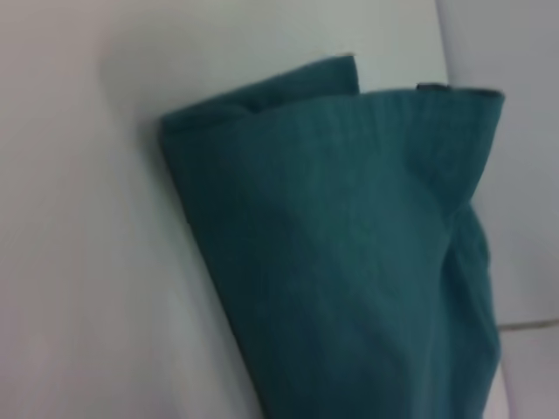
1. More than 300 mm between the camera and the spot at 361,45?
Yes
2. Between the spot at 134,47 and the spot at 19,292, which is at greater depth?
The spot at 134,47
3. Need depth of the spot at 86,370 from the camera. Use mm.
About 156 mm
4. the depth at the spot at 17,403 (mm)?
About 136 mm
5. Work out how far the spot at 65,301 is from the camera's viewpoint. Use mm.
About 155 mm
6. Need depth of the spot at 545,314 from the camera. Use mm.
About 664 mm
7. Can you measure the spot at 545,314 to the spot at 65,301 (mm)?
About 652 mm
